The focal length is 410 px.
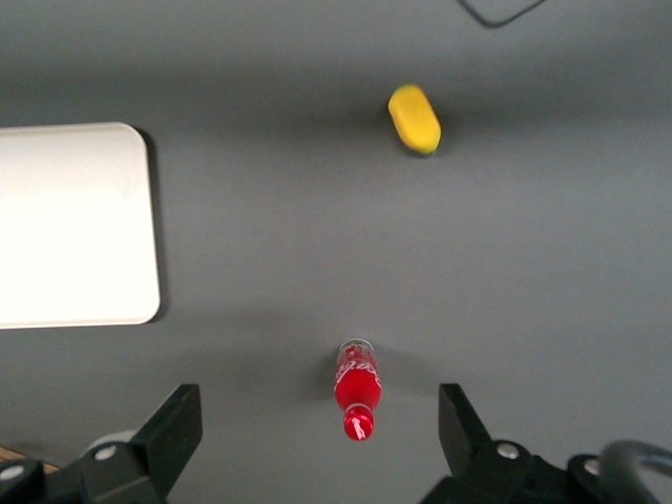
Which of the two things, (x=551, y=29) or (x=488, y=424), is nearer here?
(x=551, y=29)

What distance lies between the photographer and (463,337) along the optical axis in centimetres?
55.0

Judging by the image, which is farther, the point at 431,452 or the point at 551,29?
the point at 431,452

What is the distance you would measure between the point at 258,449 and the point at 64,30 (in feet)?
2.031

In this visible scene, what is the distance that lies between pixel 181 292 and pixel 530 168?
1.622 ft

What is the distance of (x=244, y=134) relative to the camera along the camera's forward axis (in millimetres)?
527

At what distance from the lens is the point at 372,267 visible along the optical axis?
21.35 inches

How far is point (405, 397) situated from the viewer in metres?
0.561

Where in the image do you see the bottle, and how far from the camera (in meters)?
[356,392], 0.417 meters

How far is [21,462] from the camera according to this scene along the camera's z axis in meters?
0.093

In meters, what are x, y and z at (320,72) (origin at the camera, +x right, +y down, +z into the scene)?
(-0.026, -0.231, 0.518)

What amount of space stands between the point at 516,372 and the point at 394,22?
1.610ft

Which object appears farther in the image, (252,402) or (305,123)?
(252,402)

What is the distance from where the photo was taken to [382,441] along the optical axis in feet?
1.865

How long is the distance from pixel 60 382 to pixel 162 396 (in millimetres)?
147

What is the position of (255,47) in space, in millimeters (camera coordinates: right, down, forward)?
(-109, -263, 516)

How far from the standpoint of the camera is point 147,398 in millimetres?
568

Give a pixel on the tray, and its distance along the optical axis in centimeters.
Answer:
(74,221), 54.3 centimeters

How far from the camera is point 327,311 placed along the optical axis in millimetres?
550
